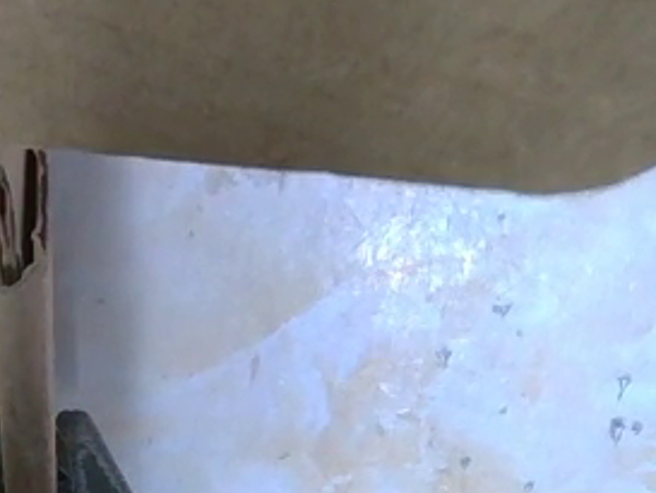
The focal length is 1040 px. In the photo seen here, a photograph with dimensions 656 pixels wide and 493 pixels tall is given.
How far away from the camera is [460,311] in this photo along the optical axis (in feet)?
0.517

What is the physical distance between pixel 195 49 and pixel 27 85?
2.1 cm

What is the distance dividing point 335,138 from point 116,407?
0.055 meters

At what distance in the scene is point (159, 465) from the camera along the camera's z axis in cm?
15.8

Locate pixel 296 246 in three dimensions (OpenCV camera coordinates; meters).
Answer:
(-0.005, 0.000, 0.150)

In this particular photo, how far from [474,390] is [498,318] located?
0.012m

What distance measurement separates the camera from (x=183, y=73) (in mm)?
123

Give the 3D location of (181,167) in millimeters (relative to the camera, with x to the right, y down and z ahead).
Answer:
(-20, -11, 145)

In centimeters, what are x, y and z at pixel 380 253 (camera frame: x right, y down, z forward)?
(0.7, 0.1, 15.3)

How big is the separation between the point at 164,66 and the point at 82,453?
0.047 m

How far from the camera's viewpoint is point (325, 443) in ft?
0.529

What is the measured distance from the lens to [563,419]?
166 mm

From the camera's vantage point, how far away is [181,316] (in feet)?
0.495

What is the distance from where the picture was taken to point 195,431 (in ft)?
0.515

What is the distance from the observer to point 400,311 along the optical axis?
0.513 ft

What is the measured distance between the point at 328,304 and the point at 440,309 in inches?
0.63

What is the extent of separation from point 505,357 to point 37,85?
0.261 ft

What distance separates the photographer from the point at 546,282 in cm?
15.8
